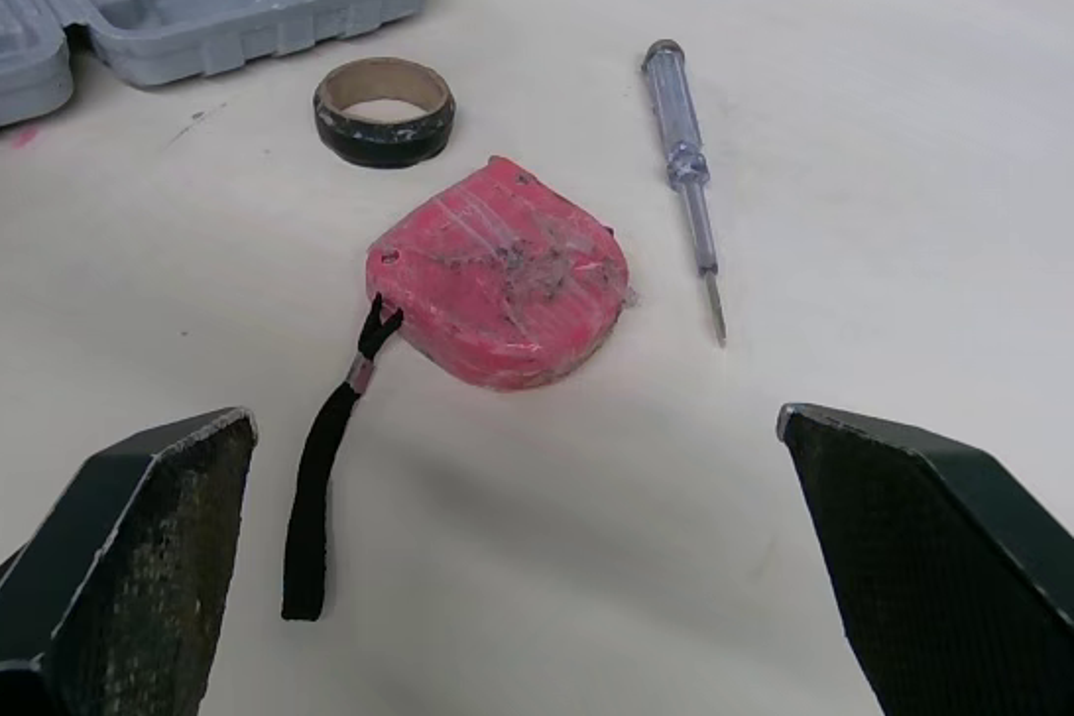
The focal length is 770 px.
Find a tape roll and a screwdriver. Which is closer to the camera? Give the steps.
Tape roll: at (372, 144), depth ≈ 23.3 cm
Screwdriver: at (665, 59), depth ≈ 27.4 cm
Compare the depths: 23.3 < 27.4
Closer to the camera: tape roll
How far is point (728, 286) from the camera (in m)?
0.227
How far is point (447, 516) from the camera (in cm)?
17.1
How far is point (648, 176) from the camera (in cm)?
25.6
